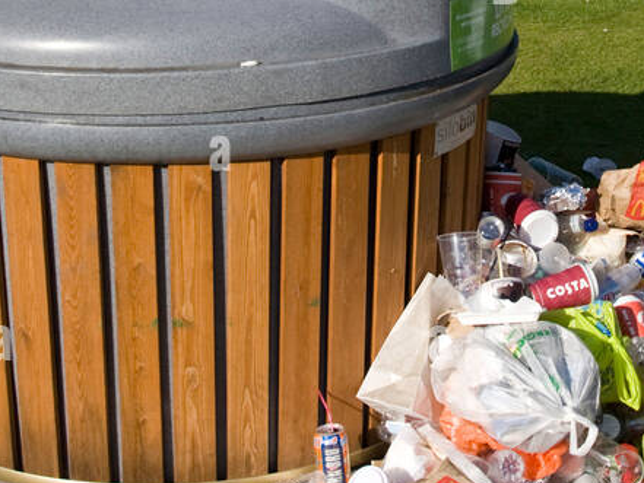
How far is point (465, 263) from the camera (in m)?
4.137
